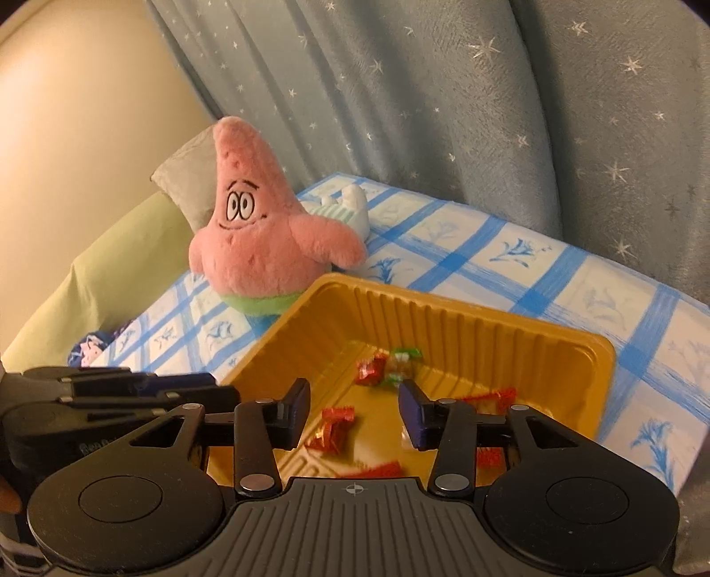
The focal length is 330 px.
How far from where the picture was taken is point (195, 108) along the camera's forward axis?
1239mm

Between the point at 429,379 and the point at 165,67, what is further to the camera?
the point at 165,67

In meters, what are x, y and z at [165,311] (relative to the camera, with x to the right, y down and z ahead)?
(-0.382, 0.009, 0.596)

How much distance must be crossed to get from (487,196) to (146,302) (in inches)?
56.29

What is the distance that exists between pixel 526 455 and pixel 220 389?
0.580ft

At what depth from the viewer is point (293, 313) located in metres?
0.311

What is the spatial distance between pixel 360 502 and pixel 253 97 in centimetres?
118.4

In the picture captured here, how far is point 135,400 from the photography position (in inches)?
5.56

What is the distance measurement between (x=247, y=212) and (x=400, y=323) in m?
0.206

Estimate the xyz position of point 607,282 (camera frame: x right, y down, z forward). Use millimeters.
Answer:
(255, -25, 263)

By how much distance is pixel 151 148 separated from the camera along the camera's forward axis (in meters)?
1.206

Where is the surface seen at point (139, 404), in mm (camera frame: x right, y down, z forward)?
(-109, 50, 138)

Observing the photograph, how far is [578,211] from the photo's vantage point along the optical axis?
14.33 inches

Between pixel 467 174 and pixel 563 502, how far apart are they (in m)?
0.429

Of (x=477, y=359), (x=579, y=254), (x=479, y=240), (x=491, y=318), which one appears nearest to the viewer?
(x=491, y=318)

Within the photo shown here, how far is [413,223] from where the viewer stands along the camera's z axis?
0.470m

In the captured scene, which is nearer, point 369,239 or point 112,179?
point 369,239

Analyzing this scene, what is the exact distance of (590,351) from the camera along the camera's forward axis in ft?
0.548

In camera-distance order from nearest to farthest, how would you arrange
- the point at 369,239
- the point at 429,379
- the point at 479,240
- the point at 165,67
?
the point at 429,379, the point at 479,240, the point at 369,239, the point at 165,67

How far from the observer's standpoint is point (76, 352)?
106.9 centimetres

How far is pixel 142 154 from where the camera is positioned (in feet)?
3.912

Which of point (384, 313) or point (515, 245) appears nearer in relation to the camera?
point (384, 313)

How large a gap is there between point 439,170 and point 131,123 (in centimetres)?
142.6
